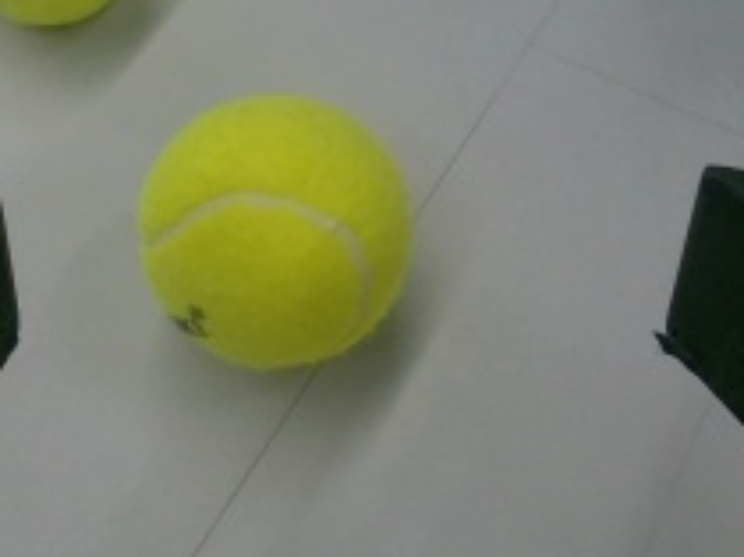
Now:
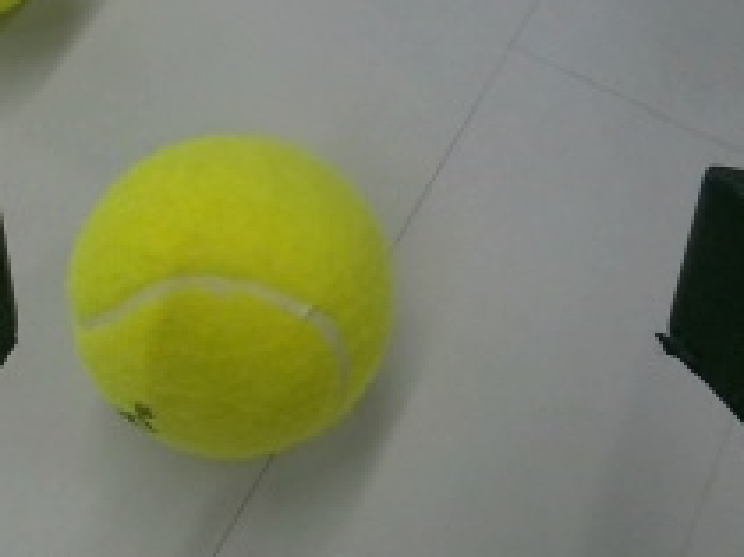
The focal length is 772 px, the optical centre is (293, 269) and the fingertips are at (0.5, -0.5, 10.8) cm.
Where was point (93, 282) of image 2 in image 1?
[158, 203]
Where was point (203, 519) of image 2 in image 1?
[245, 435]
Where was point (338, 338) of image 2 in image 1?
[360, 252]
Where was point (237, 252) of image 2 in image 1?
[277, 174]
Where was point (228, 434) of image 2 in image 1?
[266, 334]
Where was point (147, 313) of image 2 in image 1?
[201, 226]
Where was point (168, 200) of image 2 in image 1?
[221, 136]
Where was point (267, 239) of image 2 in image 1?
[302, 165]
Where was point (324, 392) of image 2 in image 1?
[348, 298]
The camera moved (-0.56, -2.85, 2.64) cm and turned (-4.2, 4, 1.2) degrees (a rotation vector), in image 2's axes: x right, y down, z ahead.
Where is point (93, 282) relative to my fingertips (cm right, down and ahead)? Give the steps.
In image 1: (158, 203)
Lens distortion: small
Corrected for the turn = (158, 203) rotated by (4.2, -4, -1.2) degrees = (98, 148)
Shift in y = 148 - 282 = -134 px
Pixels from centre = 148 - 269 = -121 px
Depth = (focal length * move down - pixels from centre * move ahead) / shift = (772 * (-2.85) - (-121) * 2.64) / (-134) = (-2200.2 - (-319.44)) / (-134) = -1880.76 / (-134) = 14.0 cm
Right of the camera = (x - centre x) * depth / focal length = (93 - 293) * 14.0 / 772 = -3.6 cm
Down from the camera = (y - centre y) * depth / focal length = (282 - 269) * 14.0 / 772 = 0.2 cm
From the fingertips = (right, down, depth) - fingertips = (-3.6, 0.2, 14.0) - (0.5, -0.5, 10.8) = (-4.1, 0.7, 3.2) cm
Would closing now pinch that exact spot? no
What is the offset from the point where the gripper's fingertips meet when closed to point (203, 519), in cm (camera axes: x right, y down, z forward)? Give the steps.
In image 1: (245, 435)
Lens distortion: small
Corrected for the turn = (245, 435) rotated by (4.2, -4, -1.2) degrees = (194, 379)
Shift in y = 379 - 519 = -140 px
Pixels from centre = 379 - 269 = 110 px
Depth = (focal length * move down - pixels from centre * move ahead) / shift = (772 * (-2.85) - 110 * 2.64) / (-140) = (-2200.2 - 290.4) / (-140) = -2490.6 / (-140) = 17.8 cm
Right of the camera = (x - centre x) * depth / focal length = (203 - 293) * 17.8 / 772 = -2.1 cm
Down from the camera = (y - centre y) * depth / focal length = (519 - 269) * 17.8 / 772 = 5.8 cm
From the fingertips = (right, down, depth) - fingertips = (-2.1, 5.8, 17.8) - (0.5, -0.5, 10.8) = (-2.6, 6.3, 7.0) cm
Would closing now pinch that exact spot? no
